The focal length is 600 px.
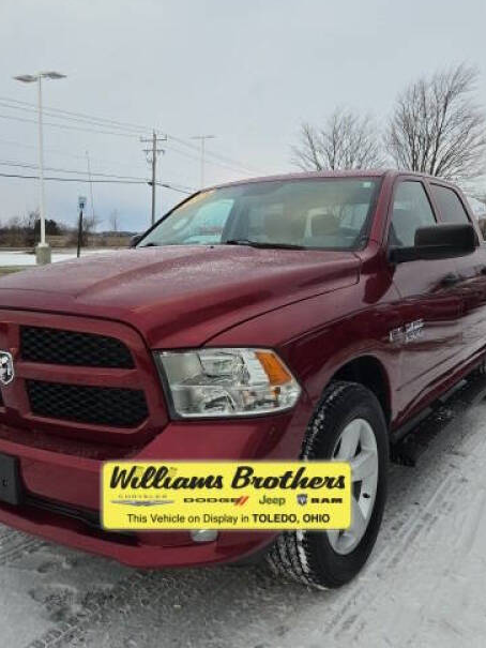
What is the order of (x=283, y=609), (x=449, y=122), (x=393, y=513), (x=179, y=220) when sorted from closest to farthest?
1. (x=283, y=609)
2. (x=393, y=513)
3. (x=179, y=220)
4. (x=449, y=122)

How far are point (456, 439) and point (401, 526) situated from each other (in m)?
1.44

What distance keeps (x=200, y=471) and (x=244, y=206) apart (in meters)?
2.05

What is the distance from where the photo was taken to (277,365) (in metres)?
1.90

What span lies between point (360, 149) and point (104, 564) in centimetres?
3185

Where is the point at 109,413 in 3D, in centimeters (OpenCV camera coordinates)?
(-42, 28, 190)

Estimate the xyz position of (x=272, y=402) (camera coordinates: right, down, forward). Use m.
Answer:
(0.09, 0.24, 1.87)

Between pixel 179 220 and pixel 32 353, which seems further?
pixel 179 220

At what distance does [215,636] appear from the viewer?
2074 mm

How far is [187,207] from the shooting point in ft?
12.5

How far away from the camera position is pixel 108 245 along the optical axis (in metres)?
45.8

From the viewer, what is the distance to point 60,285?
213 centimetres

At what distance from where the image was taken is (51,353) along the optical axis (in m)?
1.95

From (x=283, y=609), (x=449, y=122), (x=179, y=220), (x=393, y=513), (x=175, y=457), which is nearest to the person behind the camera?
(x=175, y=457)

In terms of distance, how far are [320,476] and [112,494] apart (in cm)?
68

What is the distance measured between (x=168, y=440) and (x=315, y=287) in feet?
2.73

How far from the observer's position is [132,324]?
1821 mm

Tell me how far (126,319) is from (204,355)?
0.26m

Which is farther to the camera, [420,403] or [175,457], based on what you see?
[420,403]

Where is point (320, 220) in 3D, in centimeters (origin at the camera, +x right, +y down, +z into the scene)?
(39, -53, 303)

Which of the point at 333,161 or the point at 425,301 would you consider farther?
the point at 333,161

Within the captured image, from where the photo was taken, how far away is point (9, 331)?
6.65 feet

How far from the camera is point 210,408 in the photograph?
1.84 metres
